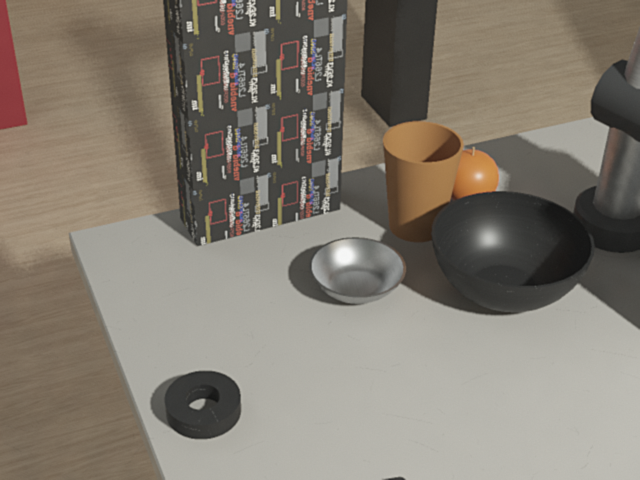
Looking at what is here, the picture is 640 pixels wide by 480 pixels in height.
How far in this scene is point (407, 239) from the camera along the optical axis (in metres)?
1.185

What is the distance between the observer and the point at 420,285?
3.687ft

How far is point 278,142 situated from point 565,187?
1.237 ft

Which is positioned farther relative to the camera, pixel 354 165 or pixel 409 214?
pixel 354 165

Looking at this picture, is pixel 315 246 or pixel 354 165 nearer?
pixel 315 246

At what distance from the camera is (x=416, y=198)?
3.740ft

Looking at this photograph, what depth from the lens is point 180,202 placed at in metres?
1.193

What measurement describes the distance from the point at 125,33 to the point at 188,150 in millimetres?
2587

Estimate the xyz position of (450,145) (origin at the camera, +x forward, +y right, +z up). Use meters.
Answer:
(1.167, 0.146, 0.106)

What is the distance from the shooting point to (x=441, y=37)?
11.730 feet

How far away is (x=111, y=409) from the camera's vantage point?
2.164 m

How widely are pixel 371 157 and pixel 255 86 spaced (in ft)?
6.189

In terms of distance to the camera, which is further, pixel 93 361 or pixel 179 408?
pixel 93 361

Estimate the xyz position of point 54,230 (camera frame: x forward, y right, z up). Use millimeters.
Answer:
(2657, -677, 24)

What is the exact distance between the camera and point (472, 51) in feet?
11.466

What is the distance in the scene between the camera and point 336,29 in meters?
1.088

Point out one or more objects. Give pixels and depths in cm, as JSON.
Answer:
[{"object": "cup", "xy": [419, 181], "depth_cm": 112.3}]

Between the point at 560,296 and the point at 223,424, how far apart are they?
0.362 meters
